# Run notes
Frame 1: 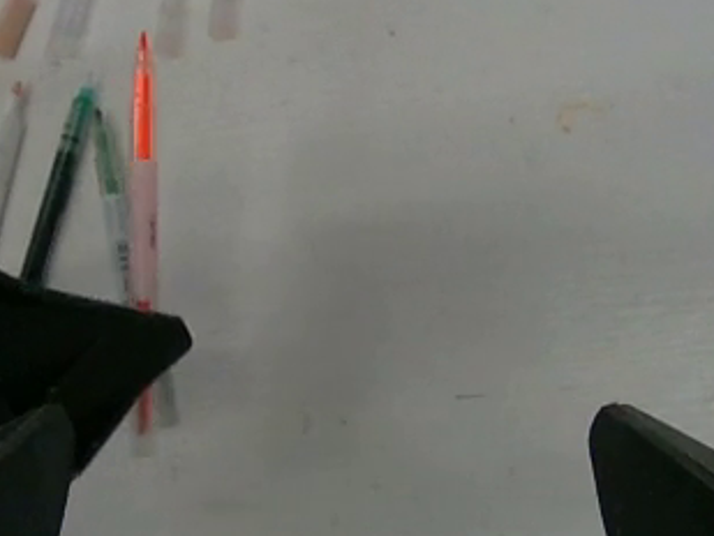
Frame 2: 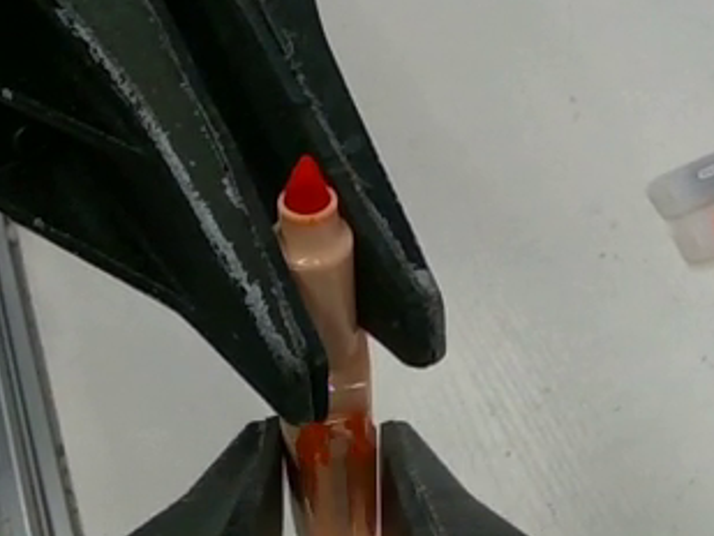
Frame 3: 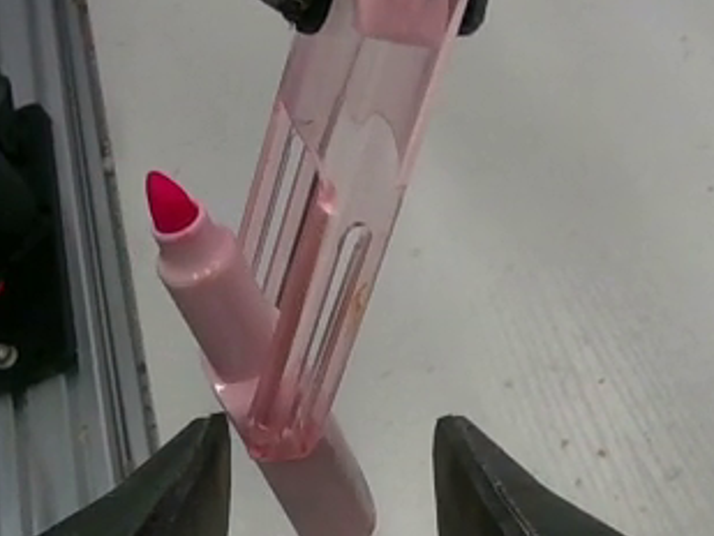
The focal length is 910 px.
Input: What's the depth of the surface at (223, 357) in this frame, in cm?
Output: 11.5cm.
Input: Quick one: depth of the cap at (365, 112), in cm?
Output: 10.5cm.
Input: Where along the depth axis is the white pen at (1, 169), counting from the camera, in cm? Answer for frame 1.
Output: 41.3cm.
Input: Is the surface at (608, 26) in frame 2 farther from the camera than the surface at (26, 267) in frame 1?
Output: Yes.
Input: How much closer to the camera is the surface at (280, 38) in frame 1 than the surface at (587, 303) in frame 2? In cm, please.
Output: 6.5cm.
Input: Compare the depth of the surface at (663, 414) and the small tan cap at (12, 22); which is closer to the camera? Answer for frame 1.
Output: The surface at (663, 414).
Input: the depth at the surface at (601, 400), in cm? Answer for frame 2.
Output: 42.1cm.
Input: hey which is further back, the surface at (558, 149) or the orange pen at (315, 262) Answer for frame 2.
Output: The surface at (558, 149).
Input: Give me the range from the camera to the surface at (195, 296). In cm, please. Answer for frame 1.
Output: 36.8cm.
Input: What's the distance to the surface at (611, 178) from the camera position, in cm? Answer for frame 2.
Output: 47.9cm.
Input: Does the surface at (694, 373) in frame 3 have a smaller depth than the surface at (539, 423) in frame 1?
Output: No.
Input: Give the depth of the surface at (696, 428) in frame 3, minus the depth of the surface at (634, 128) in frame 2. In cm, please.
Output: -11.7cm.
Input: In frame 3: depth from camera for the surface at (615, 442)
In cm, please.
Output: 38.1cm.
